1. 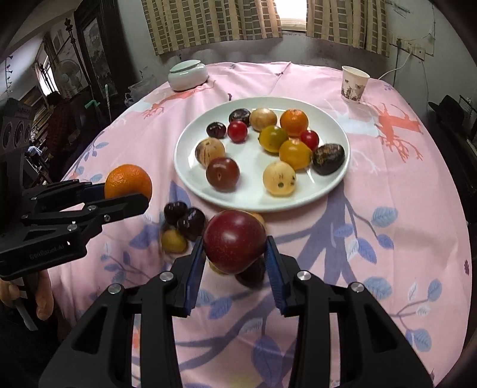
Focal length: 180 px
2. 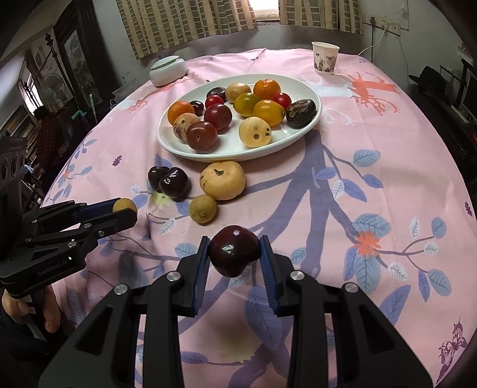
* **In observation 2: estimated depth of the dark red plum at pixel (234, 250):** 10.7 cm
